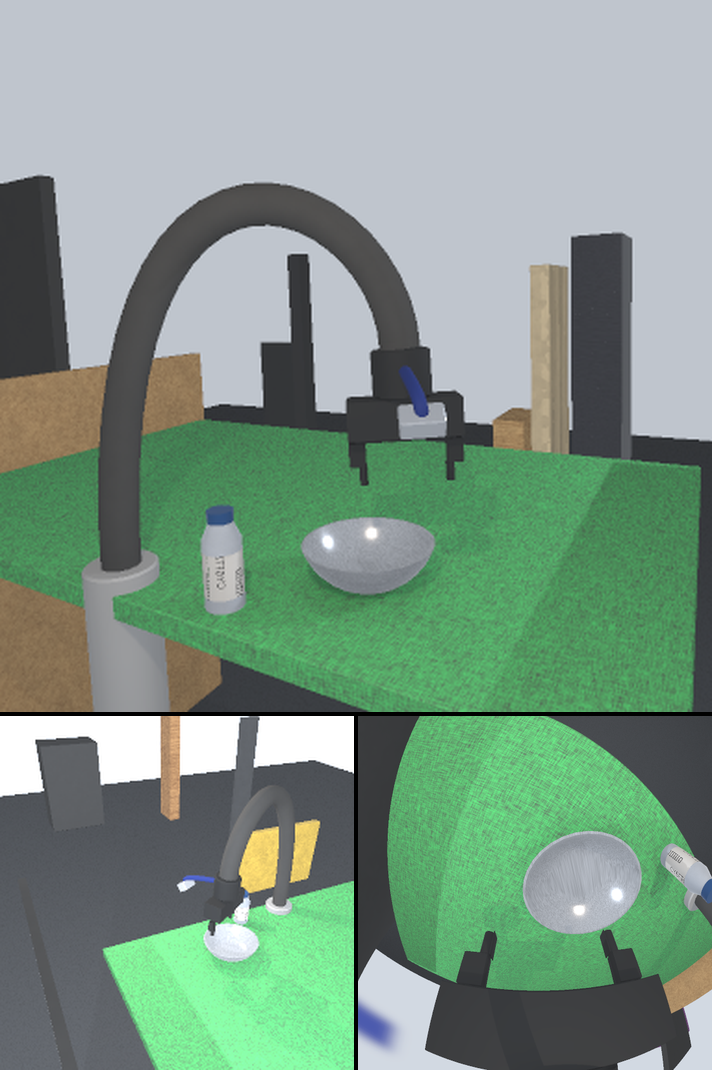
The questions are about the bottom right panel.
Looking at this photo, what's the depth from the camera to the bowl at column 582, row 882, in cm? The bowl at column 582, row 882 sits about 23.6 centimeters away.
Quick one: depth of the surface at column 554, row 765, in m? The depth is 0.146 meters.
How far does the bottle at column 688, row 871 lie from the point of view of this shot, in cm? It's about 14.2 centimeters away.
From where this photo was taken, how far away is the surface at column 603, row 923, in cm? The surface at column 603, row 923 sits about 23.5 centimeters away.
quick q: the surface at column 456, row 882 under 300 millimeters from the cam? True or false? True
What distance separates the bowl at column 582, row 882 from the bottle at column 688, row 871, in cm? I get 16.4 centimeters.
